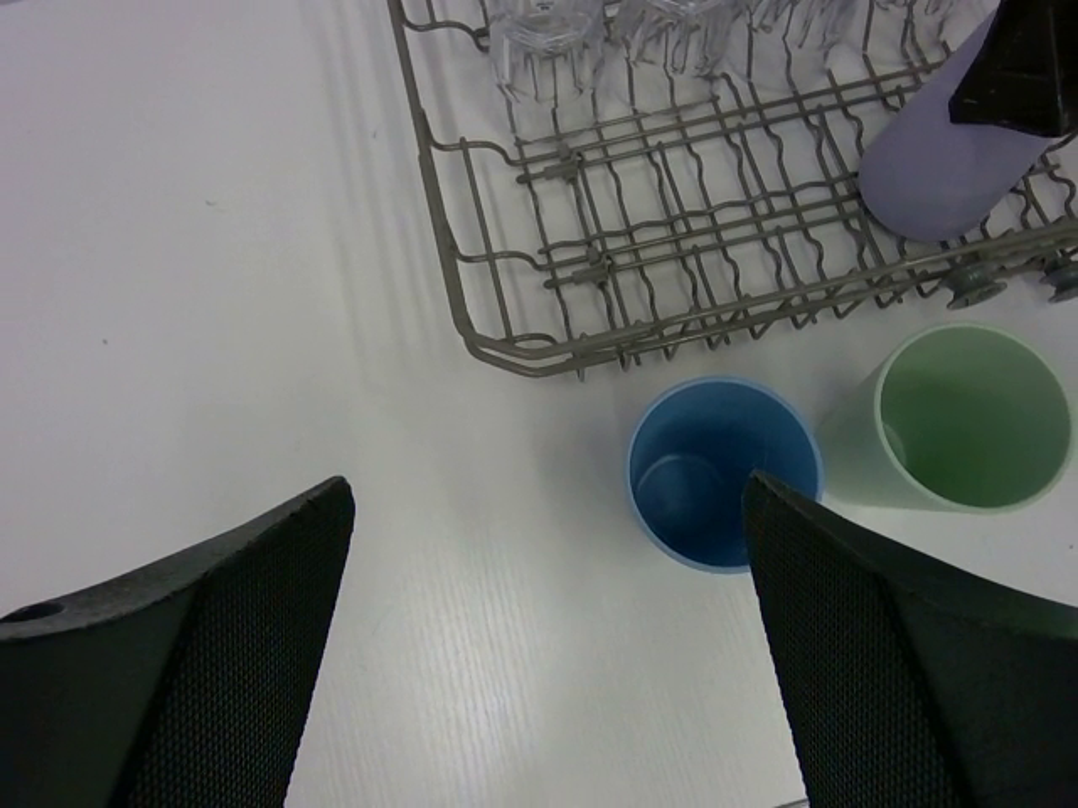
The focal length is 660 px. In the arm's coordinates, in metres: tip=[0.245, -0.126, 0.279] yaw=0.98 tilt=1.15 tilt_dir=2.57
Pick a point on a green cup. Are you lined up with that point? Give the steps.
Green cup: pixel (955, 425)
Spot straight below the gripper: (564, 551)
Offset right in the picture ≈ 0.216 m
Offset up in the picture ≈ 0.063 m
Picture right, in the arm's axes = (cos(yaw), sin(yaw)) = (cos(0.98), sin(0.98)) = (0.557, 0.830)
Picture up, in the arm's axes = (-sin(yaw), cos(yaw)) = (-0.830, 0.557)
Move = offset right * picture right + offset up * picture up = 0.216 * (0.557, 0.830) + 0.063 * (-0.830, 0.557) = (0.068, 0.214) m
Goal = tip + move = (0.245, -0.126) + (0.068, 0.214) = (0.313, 0.088) m
Length of the move = sqrt(0.068^2 + 0.214^2) = 0.225 m
Lined up (within 0.02 m)? 0.225 >= 0.02, so no
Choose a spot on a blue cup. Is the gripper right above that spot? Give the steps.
Blue cup: pixel (713, 430)
Spot straight below the gripper: (564, 551)
Offset right in the picture ≈ 0.083 m
Offset up in the picture ≈ 0.062 m
Picture right, in the arm's axes = (cos(yaw), sin(yaw)) = (cos(0.98), sin(0.98)) = (0.557, 0.830)
Picture up, in the arm's axes = (-sin(yaw), cos(yaw)) = (-0.830, 0.557)
Move = offset right * picture right + offset up * picture up = 0.083 * (0.557, 0.830) + 0.062 * (-0.830, 0.557) = (-0.005, 0.103) m
Goal = tip + move = (0.245, -0.126) + (-0.005, 0.103) = (0.240, -0.023) m
Length of the move = sqrt((-0.005)^2 + 0.103^2) = 0.103 m
Lined up (within 0.02 m)? 0.103 >= 0.02, so no
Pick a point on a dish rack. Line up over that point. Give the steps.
Dish rack: pixel (709, 223)
Spot straight below the gripper: (564, 551)
Offset right in the picture ≈ 0.101 m
Offset up in the picture ≈ 0.219 m
Picture right, in the arm's axes = (cos(yaw), sin(yaw)) = (cos(0.98), sin(0.98)) = (0.557, 0.830)
Picture up, in the arm's axes = (-sin(yaw), cos(yaw)) = (-0.830, 0.557)
Move = offset right * picture right + offset up * picture up = 0.101 * (0.557, 0.830) + 0.219 * (-0.830, 0.557) = (-0.126, 0.206) m
Goal = tip + move = (0.245, -0.126) + (-0.126, 0.206) = (0.119, 0.080) m
Length of the move = sqrt((-0.126)^2 + 0.206^2) = 0.241 m
Lined up before moving (within 0.02 m)? 0.241 >= 0.02, so no
